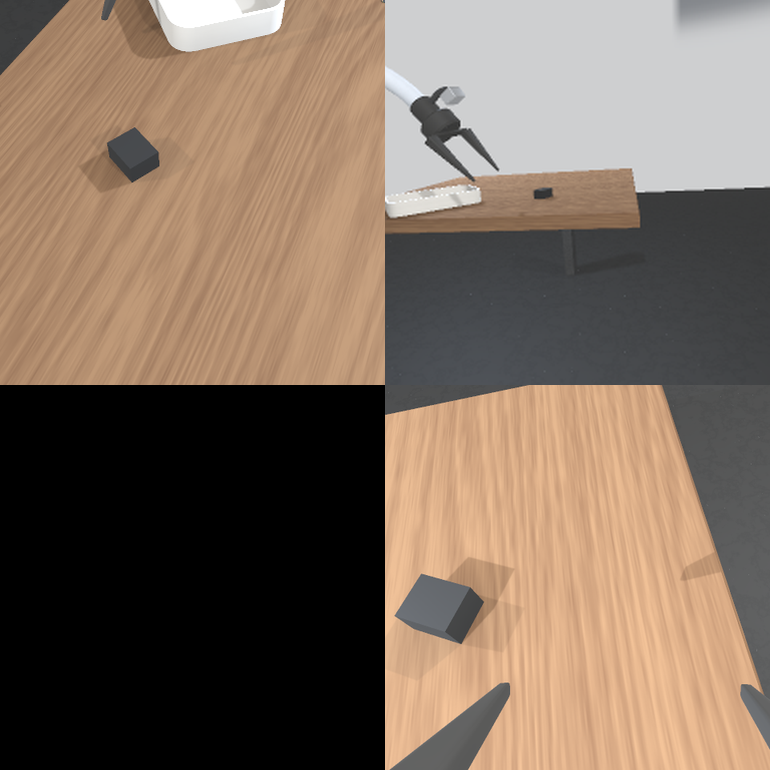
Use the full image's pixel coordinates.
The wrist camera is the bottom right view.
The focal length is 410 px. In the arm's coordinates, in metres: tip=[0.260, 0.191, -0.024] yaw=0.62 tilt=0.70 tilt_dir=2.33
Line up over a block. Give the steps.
Block: at (440, 608)
Spot straight below the gripper: (640, 723)
Gap right in the image ≈ -0.121 m
Gap up in the image ≈ 0.065 m
Image right, in the arm's axes = (cos(yaw), sin(yaw)) = (cos(0.62), sin(0.62)) = (0.814, 0.581)
Image up, in the arm's axes = (-sin(yaw), cos(yaw)) = (-0.581, 0.814)
Move = gap right × image right + gap up × image up = -0.121 × (0.814, 0.581) + 0.065 × (-0.581, 0.814) = (-0.136, -0.017) m
Goal = tip + move = (0.260, 0.191) + (-0.136, -0.017) = (0.124, 0.174) m
Length of the move = √((-0.136)² + (-0.017)²) = 0.137 m
Lined up to begin with (within 0.02 m)? 0.137 ≥ 0.02, so no
